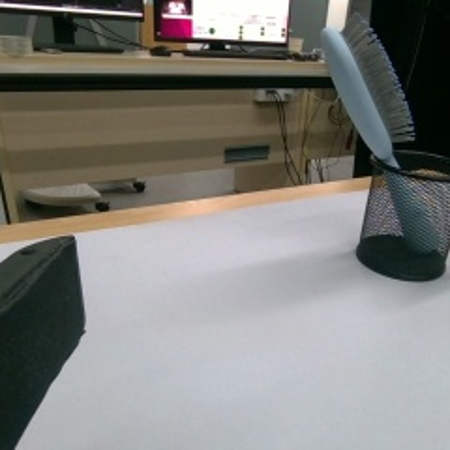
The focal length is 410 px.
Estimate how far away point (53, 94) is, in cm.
127.8
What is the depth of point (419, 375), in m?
0.257
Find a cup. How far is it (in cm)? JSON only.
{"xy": [419, 192], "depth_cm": 32.9}
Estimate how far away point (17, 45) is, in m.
1.182
